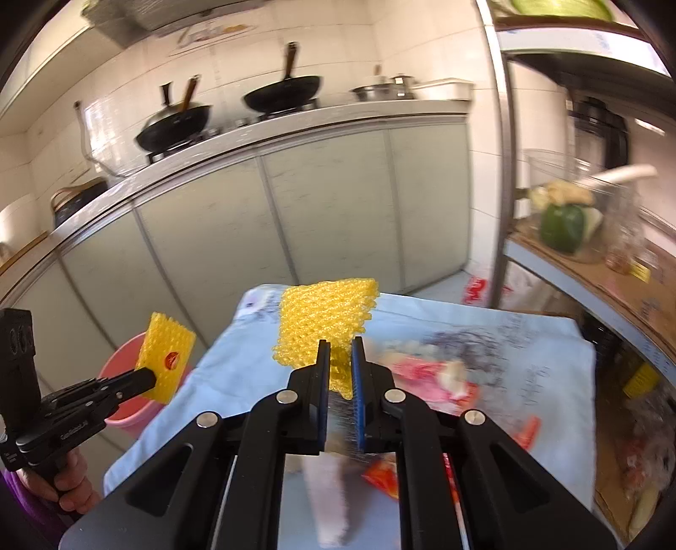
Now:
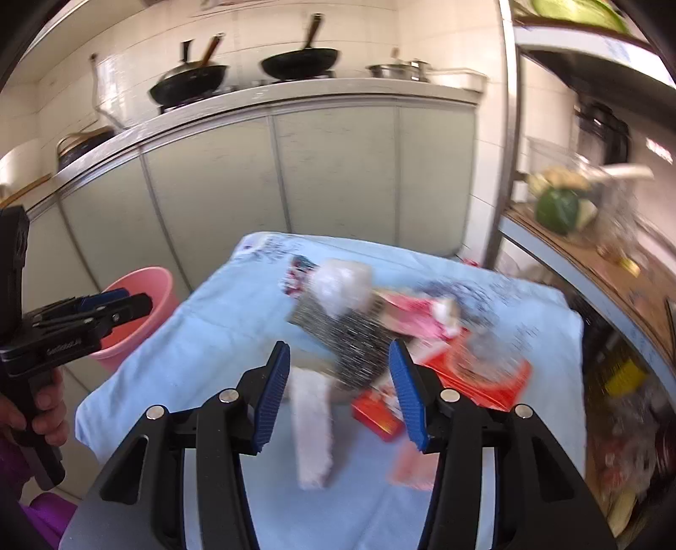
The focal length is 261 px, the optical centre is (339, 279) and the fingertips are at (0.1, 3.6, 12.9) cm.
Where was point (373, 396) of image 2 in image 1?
[383, 466]
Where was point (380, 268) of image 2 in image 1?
[384, 321]
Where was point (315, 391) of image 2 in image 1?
[327, 470]
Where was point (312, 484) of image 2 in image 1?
[331, 544]
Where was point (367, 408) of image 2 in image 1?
[378, 477]
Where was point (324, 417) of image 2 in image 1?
[337, 491]
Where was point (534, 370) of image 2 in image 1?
[545, 415]
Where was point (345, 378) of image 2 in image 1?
[354, 453]
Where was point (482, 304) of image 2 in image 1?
[491, 350]
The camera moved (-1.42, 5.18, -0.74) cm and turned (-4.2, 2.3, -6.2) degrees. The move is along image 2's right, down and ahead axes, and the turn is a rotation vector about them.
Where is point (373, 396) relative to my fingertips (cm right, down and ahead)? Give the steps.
In image 1: (383, 466)
Lens distortion: too large to triangulate
Depth ~ 19.4 cm
Right of the camera ~ 2.8 cm
Down from the camera ~ 9.4 cm
Offset = (right, down, depth) - fingertips = (2.8, 9.4, 19.4) - (0.1, 3.6, 12.9) = (2.7, 5.8, 6.5) cm
Between the fingers? no
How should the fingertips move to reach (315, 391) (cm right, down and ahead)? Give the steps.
In image 1: (327, 470)
Lens distortion: too large to triangulate
Depth ~ 18.0 cm
Right of the camera ~ -1.7 cm
Down from the camera ~ 8.3 cm
Offset = (right, down, depth) - fingertips = (-1.7, 8.3, 18.0) - (0.1, 3.6, 12.9) = (-1.8, 4.7, 5.1) cm
Between the fingers? no
